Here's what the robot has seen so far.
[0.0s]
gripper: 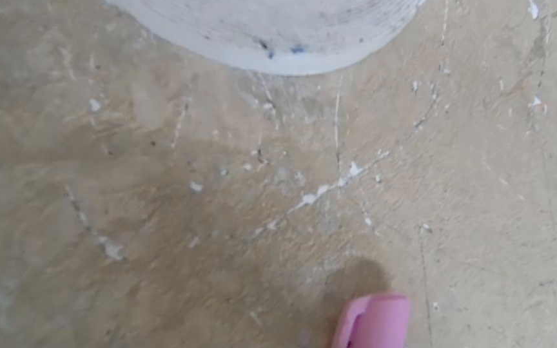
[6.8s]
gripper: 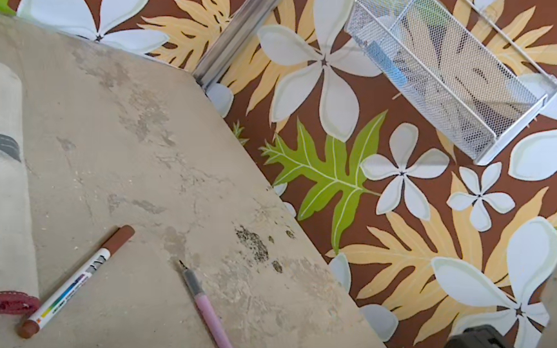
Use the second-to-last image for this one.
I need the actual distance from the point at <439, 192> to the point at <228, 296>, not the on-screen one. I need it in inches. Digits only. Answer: 2.6
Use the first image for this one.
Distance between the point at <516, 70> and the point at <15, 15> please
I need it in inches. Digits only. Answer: 5.6
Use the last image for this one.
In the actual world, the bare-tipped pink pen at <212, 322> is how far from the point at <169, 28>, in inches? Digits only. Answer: 19.6
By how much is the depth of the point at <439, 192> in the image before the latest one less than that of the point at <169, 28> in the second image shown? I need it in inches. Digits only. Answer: 24.8
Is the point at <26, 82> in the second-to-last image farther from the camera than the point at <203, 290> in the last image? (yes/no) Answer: no
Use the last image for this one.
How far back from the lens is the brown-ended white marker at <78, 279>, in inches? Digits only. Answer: 13.6
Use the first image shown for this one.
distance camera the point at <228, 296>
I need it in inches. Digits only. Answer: 4.0
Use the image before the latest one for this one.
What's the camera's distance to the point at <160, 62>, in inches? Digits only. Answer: 4.5
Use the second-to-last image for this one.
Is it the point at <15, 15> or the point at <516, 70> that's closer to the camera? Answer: point at <15, 15>
